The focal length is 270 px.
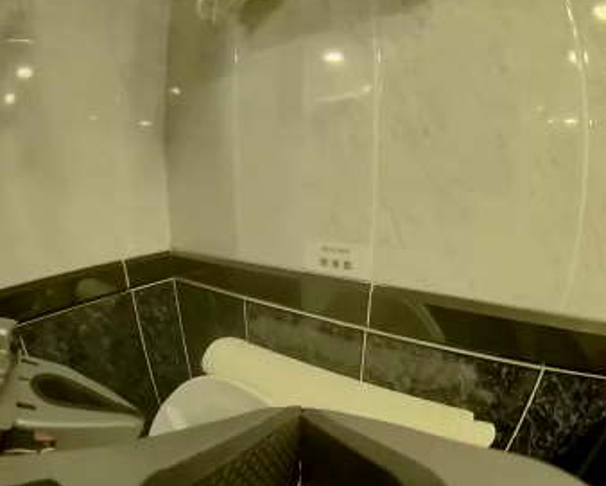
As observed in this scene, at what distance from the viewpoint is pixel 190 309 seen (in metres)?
0.58

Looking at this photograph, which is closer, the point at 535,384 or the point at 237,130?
the point at 535,384

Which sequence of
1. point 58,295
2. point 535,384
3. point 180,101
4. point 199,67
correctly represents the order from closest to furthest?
1. point 535,384
2. point 58,295
3. point 199,67
4. point 180,101

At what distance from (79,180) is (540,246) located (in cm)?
68.5

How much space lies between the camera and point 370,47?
0.30 meters

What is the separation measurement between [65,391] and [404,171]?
403 millimetres

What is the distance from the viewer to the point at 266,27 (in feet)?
1.21

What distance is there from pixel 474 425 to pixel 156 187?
2.255ft

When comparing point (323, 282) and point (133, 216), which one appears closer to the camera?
point (323, 282)

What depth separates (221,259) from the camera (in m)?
0.49

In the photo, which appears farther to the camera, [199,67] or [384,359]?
[199,67]

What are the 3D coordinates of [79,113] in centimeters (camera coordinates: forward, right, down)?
(38.8, -39.8, -24.3)

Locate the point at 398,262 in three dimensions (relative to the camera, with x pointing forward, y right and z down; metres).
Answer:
(0.321, 0.118, 0.023)

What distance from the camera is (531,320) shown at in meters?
0.24

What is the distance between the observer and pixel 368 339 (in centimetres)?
35.6

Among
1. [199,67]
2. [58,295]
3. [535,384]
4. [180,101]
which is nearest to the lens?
[535,384]

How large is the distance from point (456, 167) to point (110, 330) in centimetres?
64.7

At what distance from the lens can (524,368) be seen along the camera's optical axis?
0.25 meters

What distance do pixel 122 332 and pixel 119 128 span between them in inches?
16.38

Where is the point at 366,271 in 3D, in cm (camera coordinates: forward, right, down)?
(34.5, 8.3, 3.7)

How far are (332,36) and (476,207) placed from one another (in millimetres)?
282

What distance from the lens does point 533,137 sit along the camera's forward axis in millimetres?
223

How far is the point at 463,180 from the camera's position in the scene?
26.9cm
